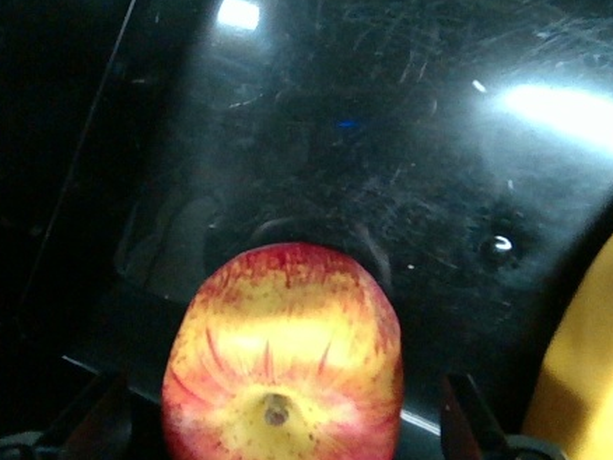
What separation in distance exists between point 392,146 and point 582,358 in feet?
0.293

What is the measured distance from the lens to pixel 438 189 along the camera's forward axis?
0.605ft

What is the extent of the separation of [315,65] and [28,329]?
14.8 cm

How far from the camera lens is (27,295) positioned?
8.20 inches

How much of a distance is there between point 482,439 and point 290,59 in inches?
5.05

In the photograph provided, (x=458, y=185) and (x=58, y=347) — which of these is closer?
(x=458, y=185)

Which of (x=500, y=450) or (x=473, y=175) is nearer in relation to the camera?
(x=500, y=450)

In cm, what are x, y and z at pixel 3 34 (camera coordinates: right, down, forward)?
(-7.7, -5.0, 13.7)

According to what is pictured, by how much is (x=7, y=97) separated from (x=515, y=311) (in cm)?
17.4

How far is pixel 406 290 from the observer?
193 mm

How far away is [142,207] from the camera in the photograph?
197 millimetres

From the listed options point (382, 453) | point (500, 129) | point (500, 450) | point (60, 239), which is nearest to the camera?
point (500, 450)

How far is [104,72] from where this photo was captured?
0.614 feet

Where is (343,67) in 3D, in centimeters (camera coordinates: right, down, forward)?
(1.3, -5.5, 18.0)

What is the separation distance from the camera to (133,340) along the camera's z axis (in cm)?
20.8

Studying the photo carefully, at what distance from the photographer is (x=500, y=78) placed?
0.175 metres

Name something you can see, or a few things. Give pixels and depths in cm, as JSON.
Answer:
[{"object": "apple", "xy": [283, 383], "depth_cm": 13.2}]

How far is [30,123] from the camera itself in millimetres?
163
